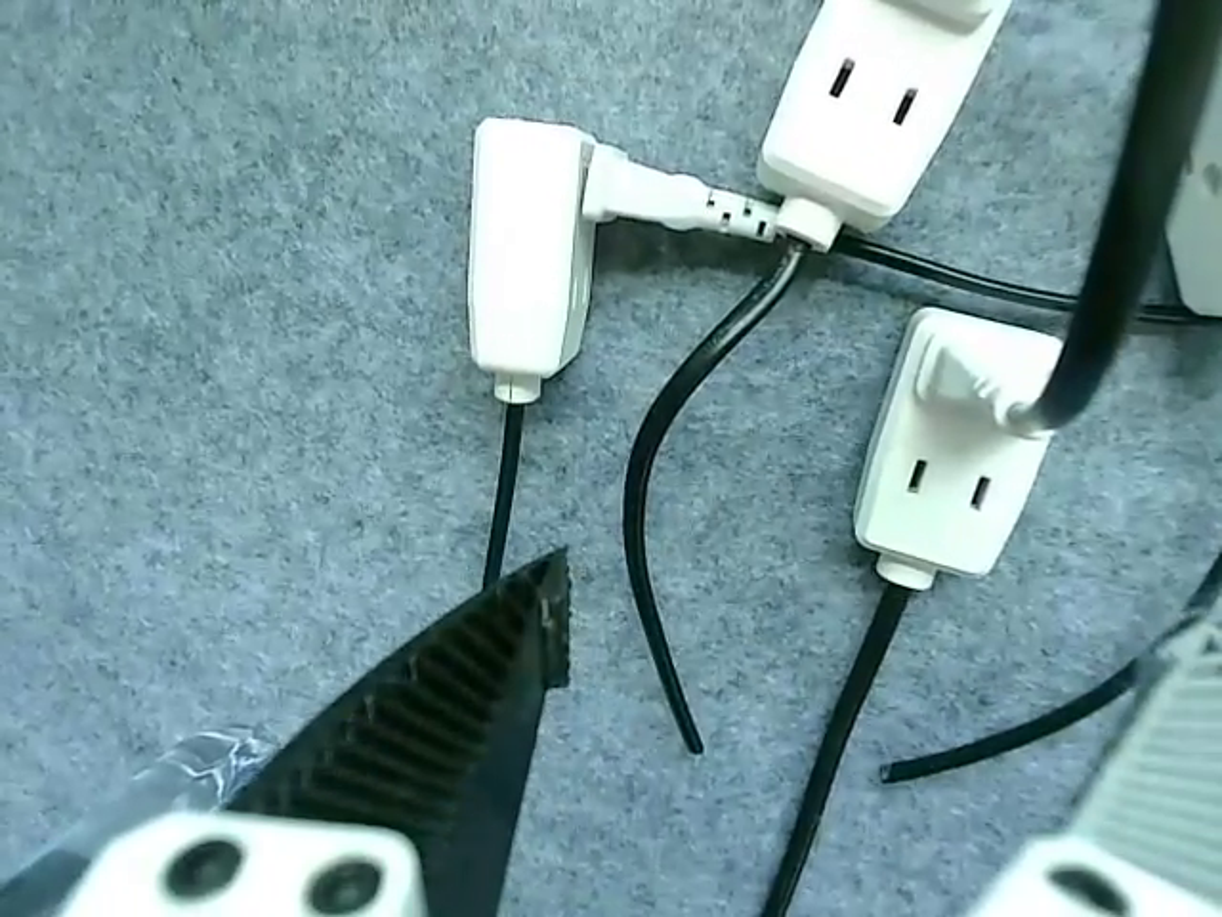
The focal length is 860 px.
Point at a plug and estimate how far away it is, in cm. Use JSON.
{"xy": [948, 478], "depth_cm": 16.2}
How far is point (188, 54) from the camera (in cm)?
19.6
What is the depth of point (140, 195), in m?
0.207
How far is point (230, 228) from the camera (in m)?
0.204
